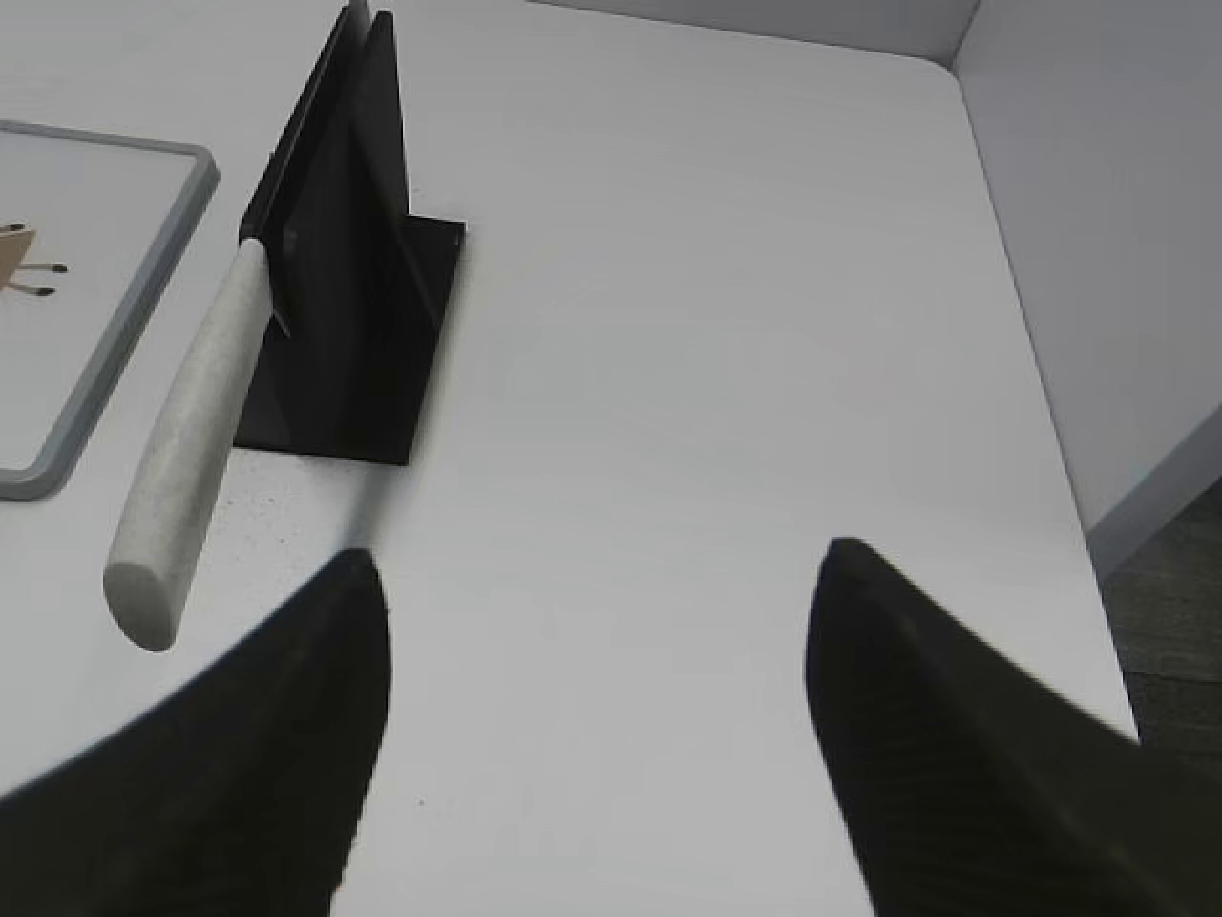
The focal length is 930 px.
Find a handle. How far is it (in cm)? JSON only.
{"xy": [188, 449], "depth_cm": 26.6}
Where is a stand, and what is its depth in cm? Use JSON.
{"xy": [354, 287], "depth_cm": 40.0}
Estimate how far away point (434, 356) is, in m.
0.452
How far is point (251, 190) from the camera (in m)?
0.506
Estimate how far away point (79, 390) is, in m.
0.409
